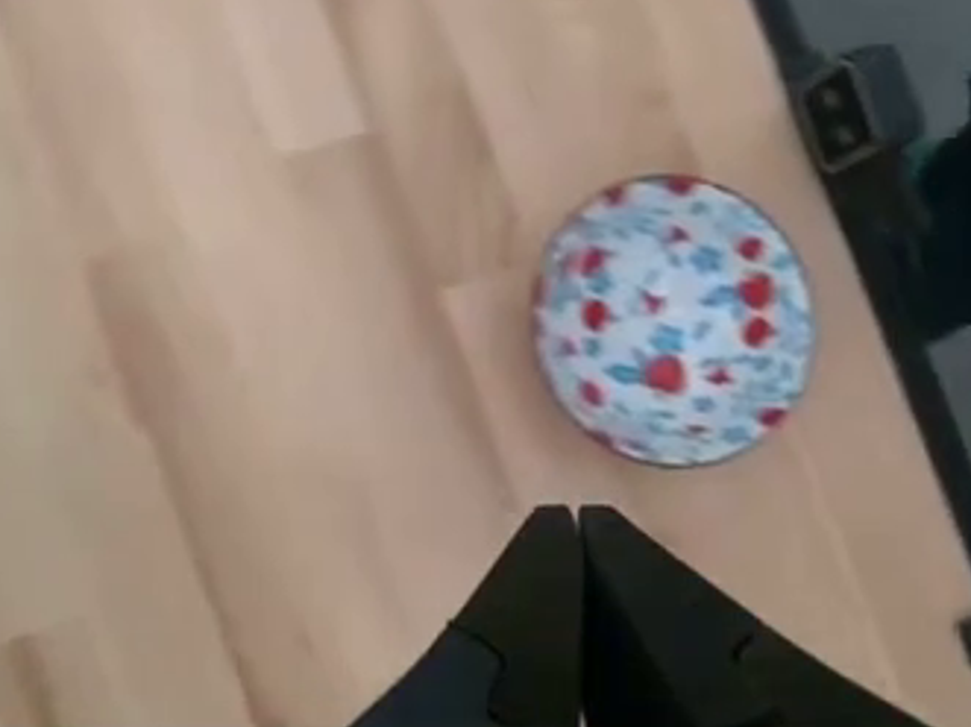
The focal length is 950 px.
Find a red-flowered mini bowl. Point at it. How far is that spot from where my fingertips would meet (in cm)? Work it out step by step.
Where the fingertips would meet: pixel (582, 559), depth ≈ 11.0 cm
Red-flowered mini bowl: pixel (673, 306), depth ≈ 43.3 cm
Forward = object depth − fingertip depth = 43.3 − 11.0 = 32.3 cm
Right of the fingertips ≈ 7.1 cm
Down from the fingertips ≈ -5.9 cm
Distance = √(forward² + right² + down²) = √(32.3² + 7.1² + (-5.9)²) = 33.6 cm
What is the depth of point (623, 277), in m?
0.428
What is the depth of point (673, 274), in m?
0.431
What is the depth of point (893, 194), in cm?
43.0
